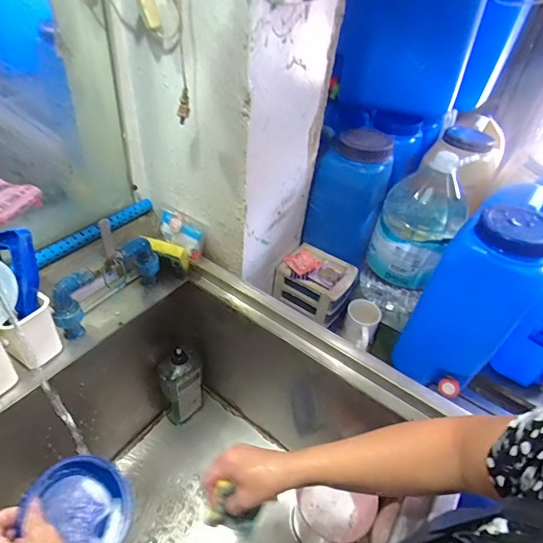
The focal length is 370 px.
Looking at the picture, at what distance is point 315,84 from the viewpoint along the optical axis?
26.47 inches

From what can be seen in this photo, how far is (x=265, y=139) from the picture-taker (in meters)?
0.62

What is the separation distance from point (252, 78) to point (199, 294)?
0.41 metres

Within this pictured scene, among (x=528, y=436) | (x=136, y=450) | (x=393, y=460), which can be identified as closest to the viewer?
(x=528, y=436)

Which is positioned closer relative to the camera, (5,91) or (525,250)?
(525,250)

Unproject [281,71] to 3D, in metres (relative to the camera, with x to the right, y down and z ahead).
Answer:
(0.016, -0.308, 0.573)

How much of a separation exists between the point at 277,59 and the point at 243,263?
368 millimetres

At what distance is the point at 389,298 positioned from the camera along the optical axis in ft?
3.53

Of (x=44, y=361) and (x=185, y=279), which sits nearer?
(x=44, y=361)

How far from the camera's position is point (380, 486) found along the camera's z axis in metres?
0.42

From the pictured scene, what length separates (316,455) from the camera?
0.45 metres

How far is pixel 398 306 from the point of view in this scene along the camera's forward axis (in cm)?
107.6

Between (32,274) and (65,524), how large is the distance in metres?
0.33

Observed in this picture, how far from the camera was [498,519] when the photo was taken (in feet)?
0.83

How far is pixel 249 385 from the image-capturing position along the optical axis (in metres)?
1.00

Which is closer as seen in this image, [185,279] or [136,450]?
[185,279]

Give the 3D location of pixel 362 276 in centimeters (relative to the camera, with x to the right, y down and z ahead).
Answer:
(28.5, 1.7, 116.5)

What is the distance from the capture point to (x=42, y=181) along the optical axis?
0.61 metres

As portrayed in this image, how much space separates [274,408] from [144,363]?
35.5 centimetres

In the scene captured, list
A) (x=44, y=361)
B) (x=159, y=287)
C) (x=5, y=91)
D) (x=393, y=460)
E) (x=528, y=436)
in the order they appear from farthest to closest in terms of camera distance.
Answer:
1. (x=5, y=91)
2. (x=159, y=287)
3. (x=44, y=361)
4. (x=393, y=460)
5. (x=528, y=436)

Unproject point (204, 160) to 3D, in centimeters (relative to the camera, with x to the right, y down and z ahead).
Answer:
(-11.8, -19.4, 65.3)

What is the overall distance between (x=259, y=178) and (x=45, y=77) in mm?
1129

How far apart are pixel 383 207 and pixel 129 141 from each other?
61.3 centimetres
